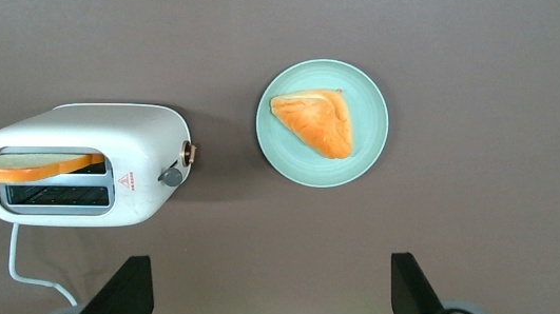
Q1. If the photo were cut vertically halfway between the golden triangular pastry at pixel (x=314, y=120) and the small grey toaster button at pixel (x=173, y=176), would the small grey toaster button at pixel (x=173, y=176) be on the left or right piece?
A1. left

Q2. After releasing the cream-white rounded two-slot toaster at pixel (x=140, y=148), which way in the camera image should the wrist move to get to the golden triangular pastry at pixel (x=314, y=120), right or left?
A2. right

